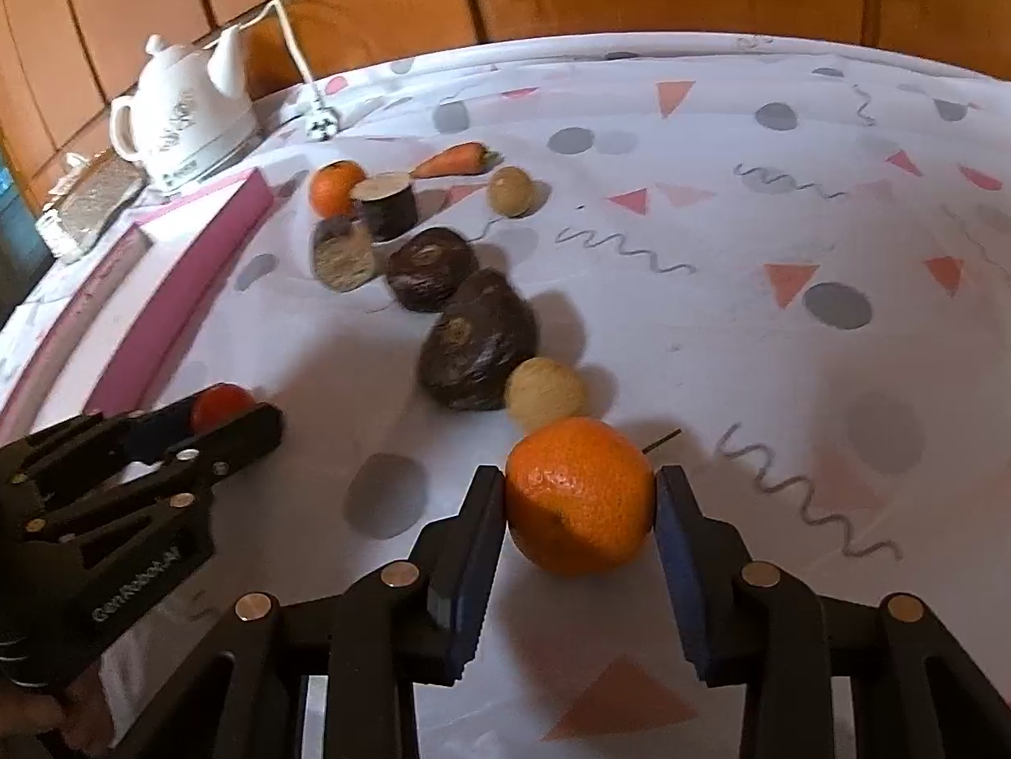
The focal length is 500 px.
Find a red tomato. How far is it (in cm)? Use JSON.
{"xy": [216, 403], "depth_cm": 15.7}
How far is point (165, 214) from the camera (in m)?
0.324
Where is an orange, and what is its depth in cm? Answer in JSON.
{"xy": [581, 502], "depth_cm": 10.8}
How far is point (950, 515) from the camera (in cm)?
11.8
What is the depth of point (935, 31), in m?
0.321
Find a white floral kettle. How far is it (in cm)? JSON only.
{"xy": [189, 117], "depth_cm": 36.7}
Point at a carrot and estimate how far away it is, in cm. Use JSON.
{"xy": [468, 158], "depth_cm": 28.8}
